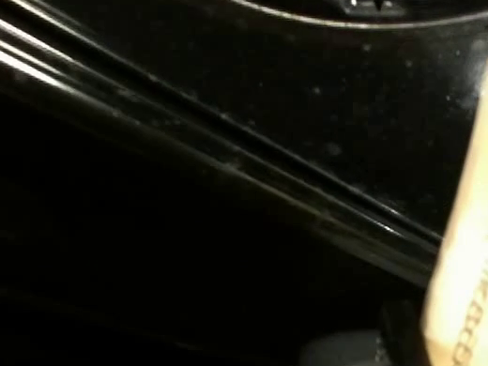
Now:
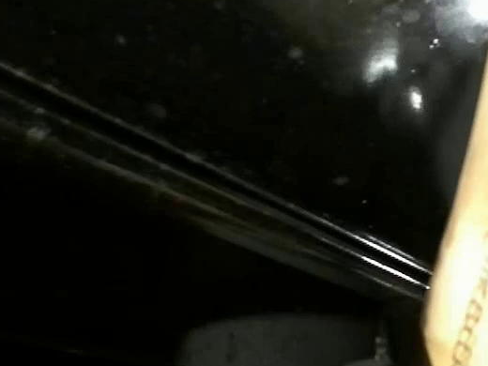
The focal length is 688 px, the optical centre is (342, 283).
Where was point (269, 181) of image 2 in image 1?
[417, 211]
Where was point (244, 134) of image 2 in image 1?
[404, 171]
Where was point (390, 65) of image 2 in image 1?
out of view
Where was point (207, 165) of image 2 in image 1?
[365, 196]
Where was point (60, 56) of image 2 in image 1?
[261, 103]
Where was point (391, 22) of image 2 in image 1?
out of view
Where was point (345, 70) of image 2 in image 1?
out of view
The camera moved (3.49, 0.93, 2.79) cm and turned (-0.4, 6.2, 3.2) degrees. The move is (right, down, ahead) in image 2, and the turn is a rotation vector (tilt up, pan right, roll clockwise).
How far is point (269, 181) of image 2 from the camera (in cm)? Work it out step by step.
Match in image 1: (417, 211)
Lens distortion: small
Without the rotation = (417, 211) rotated by (0.4, -6.2, -3.2) degrees = (338, 205)
Parallax in x = 338 − 269 = 69 px
Pixels from centre = 338 − 342 = -4 px
Depth = (focal length × move right − pixels from centre × move ahead) / parallax = (688 × 3.49 − (-4) × 2.79) / 69 = (2401.12 − (-11.16)) / 69 = 2412.28 / 69 = 35.0 cm
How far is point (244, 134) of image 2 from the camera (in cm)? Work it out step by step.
Match in image 1: (404, 171)
Lens distortion: small
Without the rotation = (404, 171) rotated by (0.4, -6.2, -3.2) degrees = (323, 165)
Parallax in x = 323 − 244 = 79 px
Pixels from centre = 323 − 342 = -19 px
Depth = (focal length × move right − pixels from centre × move ahead) / parallax = (688 × 3.49 − (-19) × 2.79) / 79 = (2401.12 − (-53.01)) / 79 = 2454.13 / 79 = 31.1 cm
